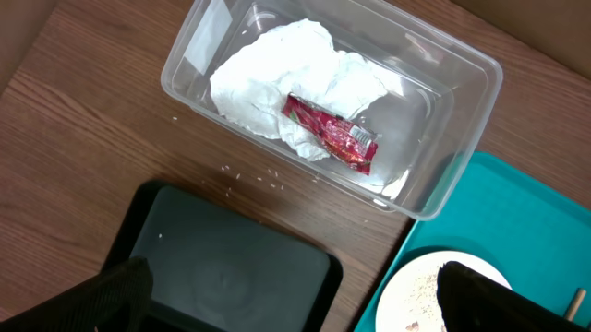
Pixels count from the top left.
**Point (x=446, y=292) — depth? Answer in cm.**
About 9.1 centimeters

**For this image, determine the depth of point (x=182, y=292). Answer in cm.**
About 39.4 centimeters

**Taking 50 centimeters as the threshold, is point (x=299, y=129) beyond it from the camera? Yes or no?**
No

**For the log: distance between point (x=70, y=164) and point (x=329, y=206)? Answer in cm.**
About 35.2 centimeters

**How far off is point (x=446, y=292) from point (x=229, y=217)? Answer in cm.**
About 33.7 centimeters

